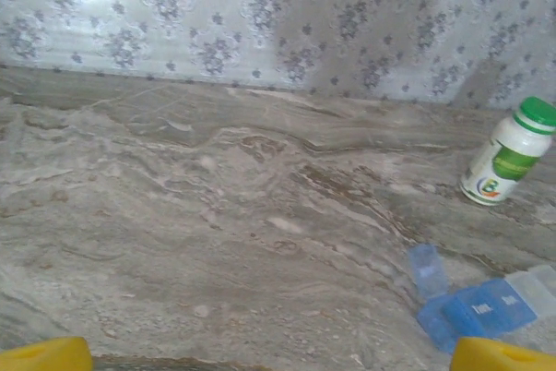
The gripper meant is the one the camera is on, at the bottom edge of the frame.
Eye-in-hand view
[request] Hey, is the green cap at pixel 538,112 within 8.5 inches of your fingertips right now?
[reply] no
